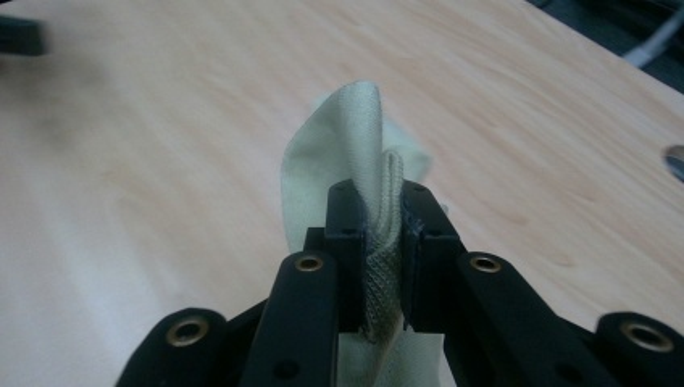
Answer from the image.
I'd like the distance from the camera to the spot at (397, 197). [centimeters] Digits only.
10
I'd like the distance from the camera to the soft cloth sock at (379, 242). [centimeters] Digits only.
9
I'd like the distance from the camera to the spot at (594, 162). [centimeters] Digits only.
30
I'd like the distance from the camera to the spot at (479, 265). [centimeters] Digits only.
7
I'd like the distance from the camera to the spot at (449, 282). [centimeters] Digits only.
8
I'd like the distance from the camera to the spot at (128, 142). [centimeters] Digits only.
28
